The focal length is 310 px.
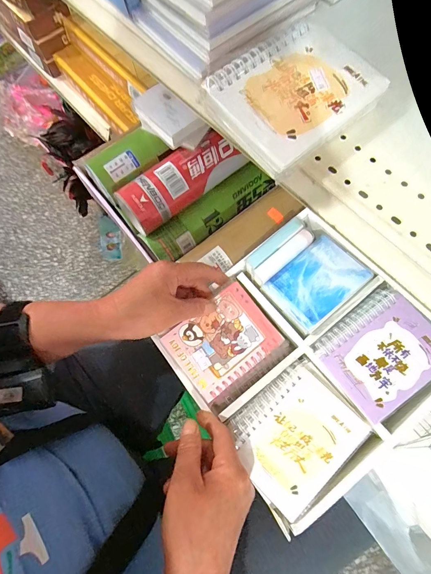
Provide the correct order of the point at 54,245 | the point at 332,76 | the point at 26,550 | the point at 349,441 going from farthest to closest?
the point at 54,245
the point at 349,441
the point at 332,76
the point at 26,550

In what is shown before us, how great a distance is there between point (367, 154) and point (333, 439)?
0.26 meters

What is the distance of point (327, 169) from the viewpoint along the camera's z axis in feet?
0.79

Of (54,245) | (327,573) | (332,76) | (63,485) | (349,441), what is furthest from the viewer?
(54,245)

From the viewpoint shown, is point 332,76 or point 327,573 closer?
point 332,76

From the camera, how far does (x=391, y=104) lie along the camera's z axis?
0.844 ft

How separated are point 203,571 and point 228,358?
7.04 inches

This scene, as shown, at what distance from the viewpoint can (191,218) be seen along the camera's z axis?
0.44 metres

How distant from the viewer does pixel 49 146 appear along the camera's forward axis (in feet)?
2.80

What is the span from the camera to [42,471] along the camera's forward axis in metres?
0.26

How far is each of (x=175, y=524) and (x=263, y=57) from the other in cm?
36.2

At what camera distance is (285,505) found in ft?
0.96

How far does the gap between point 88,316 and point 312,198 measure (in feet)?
0.74

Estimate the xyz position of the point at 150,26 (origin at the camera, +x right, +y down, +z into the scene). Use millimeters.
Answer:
(-60, -241, 290)

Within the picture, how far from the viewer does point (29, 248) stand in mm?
1076

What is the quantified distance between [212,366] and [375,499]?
0.22 m

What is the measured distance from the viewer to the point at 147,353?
42.4 cm

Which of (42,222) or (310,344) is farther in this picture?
(42,222)

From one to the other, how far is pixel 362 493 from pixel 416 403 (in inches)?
4.49

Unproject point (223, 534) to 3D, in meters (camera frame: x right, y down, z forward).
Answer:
(0.006, 0.184, 0.232)

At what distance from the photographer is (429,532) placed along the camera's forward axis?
333mm

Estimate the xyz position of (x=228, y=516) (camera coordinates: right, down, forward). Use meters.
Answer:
(0.010, 0.175, 0.238)

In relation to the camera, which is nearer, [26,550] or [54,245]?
[26,550]
